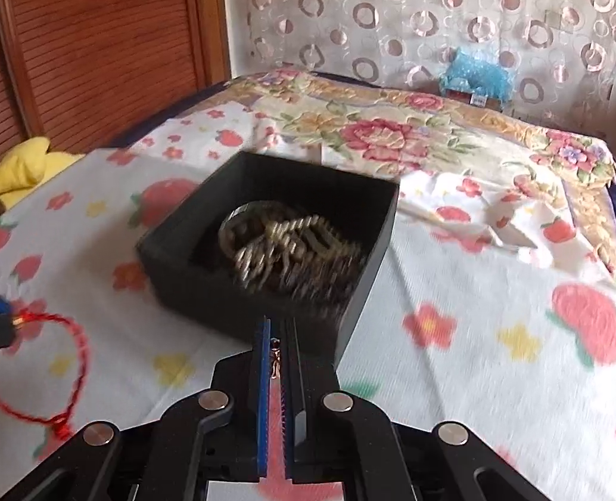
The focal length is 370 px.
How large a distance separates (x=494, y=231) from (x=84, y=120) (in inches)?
41.76

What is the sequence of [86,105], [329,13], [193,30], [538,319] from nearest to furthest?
[538,319] → [86,105] → [193,30] → [329,13]

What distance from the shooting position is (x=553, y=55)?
1.36m

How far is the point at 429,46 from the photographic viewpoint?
166.2 centimetres

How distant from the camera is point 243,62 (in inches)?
83.57

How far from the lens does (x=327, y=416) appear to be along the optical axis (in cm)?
7.8

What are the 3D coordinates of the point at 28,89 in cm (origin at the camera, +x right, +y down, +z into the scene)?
(-66.9, -39.0, 63.5)

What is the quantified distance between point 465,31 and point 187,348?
1989 mm

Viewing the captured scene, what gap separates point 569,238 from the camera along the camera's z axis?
1.869 feet

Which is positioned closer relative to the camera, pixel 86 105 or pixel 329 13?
pixel 86 105

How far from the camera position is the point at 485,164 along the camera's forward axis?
92.1 centimetres

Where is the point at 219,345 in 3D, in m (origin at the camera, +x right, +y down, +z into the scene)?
(-0.053, 0.059, 0.216)

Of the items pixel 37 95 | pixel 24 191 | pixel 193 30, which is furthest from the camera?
pixel 193 30

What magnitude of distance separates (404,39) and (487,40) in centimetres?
45.8

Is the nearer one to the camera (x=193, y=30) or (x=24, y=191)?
(x=24, y=191)

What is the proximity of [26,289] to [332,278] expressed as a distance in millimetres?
251

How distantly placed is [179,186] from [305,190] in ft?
0.48

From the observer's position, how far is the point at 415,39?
1659 mm

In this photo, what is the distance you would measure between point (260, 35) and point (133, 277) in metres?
2.17

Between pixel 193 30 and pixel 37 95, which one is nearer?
pixel 37 95

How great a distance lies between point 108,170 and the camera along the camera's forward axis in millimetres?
378

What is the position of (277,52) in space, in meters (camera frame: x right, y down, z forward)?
(-0.167, -1.200, 2.003)

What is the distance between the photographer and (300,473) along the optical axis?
0.227 feet
